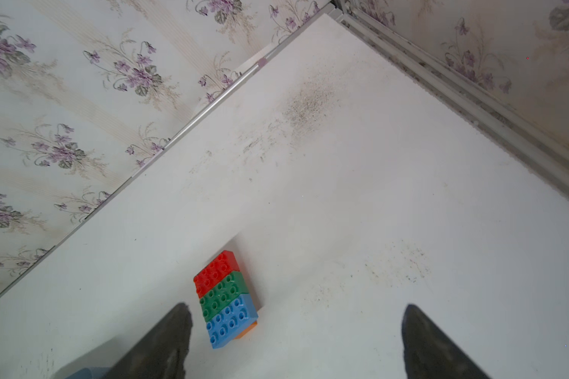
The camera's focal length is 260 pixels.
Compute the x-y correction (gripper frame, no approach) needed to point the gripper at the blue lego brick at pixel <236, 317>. Move 0.069 meters left and 0.207 meters down.
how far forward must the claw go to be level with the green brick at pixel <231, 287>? I'd say 0.175 meters.
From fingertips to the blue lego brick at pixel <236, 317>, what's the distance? Roughly 0.264 meters.
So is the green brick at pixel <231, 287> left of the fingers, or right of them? Should be left.
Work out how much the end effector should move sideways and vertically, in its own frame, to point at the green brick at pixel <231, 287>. Go 0.079 meters left and 0.188 meters down.
